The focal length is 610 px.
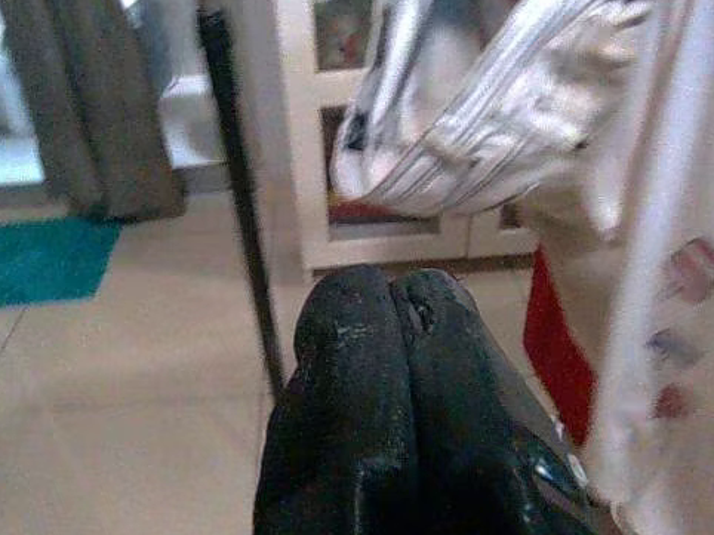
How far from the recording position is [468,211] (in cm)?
50.5

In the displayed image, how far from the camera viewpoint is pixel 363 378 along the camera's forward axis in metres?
0.07

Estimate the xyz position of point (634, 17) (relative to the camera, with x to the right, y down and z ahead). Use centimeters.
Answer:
(18.0, -16.3, 38.7)

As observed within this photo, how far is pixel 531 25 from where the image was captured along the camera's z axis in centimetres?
40.8

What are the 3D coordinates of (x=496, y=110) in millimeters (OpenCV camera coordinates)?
(99, -112, 426)

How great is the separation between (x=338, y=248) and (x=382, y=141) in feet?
2.32

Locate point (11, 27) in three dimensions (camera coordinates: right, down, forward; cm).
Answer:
(-63.2, -43.8, 106.0)

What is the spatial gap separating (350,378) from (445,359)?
11 millimetres

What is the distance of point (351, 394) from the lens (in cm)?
6.4

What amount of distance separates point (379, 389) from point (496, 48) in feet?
1.32

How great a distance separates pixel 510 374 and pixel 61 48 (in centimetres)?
125.8

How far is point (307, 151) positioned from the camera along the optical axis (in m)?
1.07

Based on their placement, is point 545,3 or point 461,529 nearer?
point 461,529

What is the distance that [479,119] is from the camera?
1.407 ft

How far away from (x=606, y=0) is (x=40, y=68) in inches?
41.78

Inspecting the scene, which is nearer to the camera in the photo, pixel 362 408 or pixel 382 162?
pixel 362 408

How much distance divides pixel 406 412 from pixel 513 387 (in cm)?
1.2

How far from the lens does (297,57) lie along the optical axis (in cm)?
96.5

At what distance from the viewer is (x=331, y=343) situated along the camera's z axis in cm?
7.0

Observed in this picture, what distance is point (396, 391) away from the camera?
0.07 metres

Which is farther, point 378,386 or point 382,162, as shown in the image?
point 382,162
